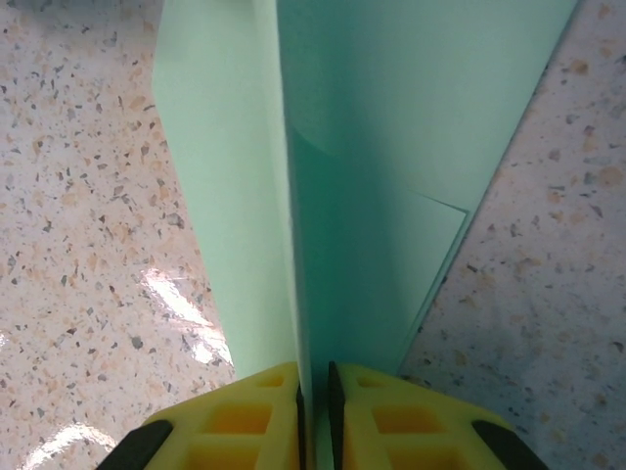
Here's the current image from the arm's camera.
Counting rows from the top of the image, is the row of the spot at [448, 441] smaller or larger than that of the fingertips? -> larger
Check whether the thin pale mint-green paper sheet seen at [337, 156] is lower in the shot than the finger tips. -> no
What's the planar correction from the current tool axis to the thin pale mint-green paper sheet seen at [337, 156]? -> right 0.4cm, up 4.9cm
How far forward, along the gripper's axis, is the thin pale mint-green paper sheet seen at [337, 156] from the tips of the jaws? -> 2.6cm
